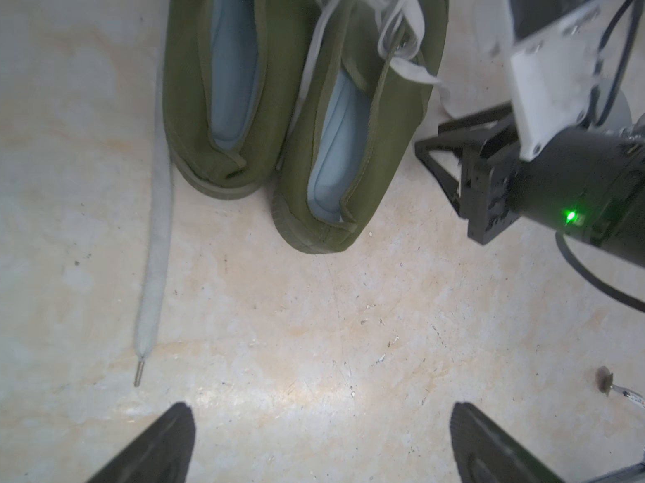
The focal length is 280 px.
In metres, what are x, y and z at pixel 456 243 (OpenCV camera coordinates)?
(0.144, 0.003, 0.304)

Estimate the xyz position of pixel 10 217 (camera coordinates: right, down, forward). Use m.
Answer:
(-0.184, -0.013, 0.158)

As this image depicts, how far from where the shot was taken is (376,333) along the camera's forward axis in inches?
10.39

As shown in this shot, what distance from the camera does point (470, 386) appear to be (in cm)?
31.8

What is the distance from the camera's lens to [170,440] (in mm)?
74

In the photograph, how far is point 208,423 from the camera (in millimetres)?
203

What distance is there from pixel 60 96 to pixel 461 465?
0.865 ft

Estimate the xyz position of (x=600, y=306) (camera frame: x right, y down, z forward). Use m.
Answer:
(0.423, 0.092, 0.430)

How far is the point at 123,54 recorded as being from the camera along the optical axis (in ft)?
0.594

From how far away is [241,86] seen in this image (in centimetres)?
17.3

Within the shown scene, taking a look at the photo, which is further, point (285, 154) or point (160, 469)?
point (285, 154)

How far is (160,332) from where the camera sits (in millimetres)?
189

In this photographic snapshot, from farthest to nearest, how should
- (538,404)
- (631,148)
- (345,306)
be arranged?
(538,404)
(345,306)
(631,148)

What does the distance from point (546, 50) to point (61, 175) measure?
0.936 ft

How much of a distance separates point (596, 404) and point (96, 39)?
724 mm

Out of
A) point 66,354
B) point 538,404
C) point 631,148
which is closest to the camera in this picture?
point 631,148

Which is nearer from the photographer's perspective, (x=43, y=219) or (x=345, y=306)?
(x=43, y=219)

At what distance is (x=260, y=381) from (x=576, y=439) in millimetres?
507

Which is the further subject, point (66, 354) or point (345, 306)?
point (345, 306)

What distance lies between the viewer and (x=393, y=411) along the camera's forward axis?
10.78 inches

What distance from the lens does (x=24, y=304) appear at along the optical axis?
16.0cm

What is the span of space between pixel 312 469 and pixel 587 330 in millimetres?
446

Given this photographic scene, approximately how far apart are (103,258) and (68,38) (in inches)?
5.00
